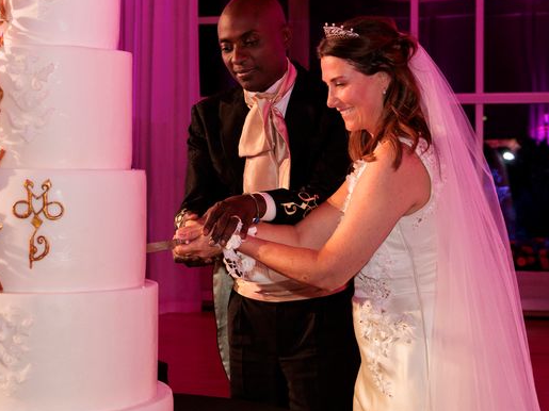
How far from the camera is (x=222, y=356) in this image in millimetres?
3220

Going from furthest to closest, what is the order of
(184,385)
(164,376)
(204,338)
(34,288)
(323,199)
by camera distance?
1. (204,338)
2. (184,385)
3. (164,376)
4. (323,199)
5. (34,288)

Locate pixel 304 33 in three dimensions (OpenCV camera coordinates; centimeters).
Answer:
(26, -154, 953)

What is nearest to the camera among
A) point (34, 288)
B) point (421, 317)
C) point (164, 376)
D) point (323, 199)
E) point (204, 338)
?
point (34, 288)

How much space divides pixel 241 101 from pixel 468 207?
99 cm

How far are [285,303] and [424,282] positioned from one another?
644 millimetres

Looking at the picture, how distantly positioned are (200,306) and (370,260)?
660 cm

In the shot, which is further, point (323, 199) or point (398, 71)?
point (323, 199)

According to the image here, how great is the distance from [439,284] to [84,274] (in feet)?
3.01

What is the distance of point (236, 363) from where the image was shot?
2.97 meters

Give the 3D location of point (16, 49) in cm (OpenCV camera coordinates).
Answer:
(-40, -24, 163)

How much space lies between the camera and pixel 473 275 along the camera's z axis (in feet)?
7.52

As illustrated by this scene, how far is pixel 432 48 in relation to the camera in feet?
30.4

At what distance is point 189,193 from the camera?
3.26 m

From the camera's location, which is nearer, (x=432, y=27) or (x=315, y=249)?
(x=315, y=249)

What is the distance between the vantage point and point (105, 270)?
5.45 ft

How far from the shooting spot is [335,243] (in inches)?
88.9

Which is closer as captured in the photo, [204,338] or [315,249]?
[315,249]

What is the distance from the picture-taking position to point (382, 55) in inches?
91.3

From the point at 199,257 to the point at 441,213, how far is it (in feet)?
1.95

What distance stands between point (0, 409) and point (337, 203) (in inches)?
47.1

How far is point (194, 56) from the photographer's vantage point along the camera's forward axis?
28.5ft

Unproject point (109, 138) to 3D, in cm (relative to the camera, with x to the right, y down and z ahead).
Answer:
(-27, -11, 169)
